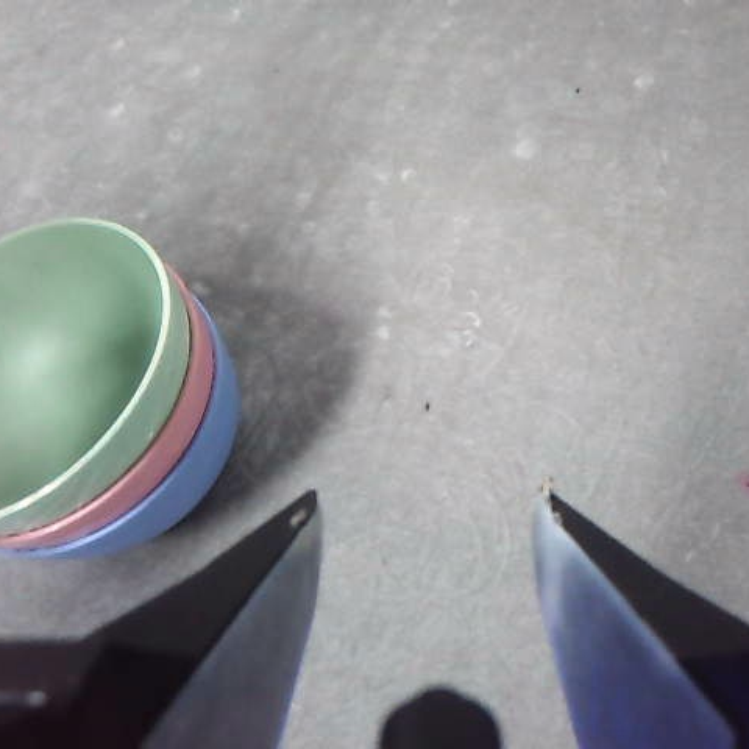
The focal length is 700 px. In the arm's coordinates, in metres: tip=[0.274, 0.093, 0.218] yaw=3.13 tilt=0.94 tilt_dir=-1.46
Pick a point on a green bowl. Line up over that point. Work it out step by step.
Green bowl: pixel (35, 367)
Going straight down, the gripper lands at: (500, 679)
Offset right in the image ~ -0.237 m
Offset up in the image ~ 0.148 m
Image right, in the arm's axes = (cos(yaw), sin(yaw)) = (cos(3.13), sin(3.13)) = (-1.000, 0.012)
Image up, in the arm's axes = (-sin(yaw), cos(yaw)) = (-0.012, -1.000)
Move = offset right * image right + offset up * image up = -0.237 * (-1.000, 0.012) + 0.148 * (-0.012, -1.000) = (0.235, -0.151) m
New position = tip + move = (0.274, 0.093) + (0.235, -0.151) = (0.509, -0.058) m
Distance to move = sqrt(0.235**2 + (-0.151)**2) = 0.279 m
Already lined up (within 0.02 m)? 0.279 >= 0.02, so no
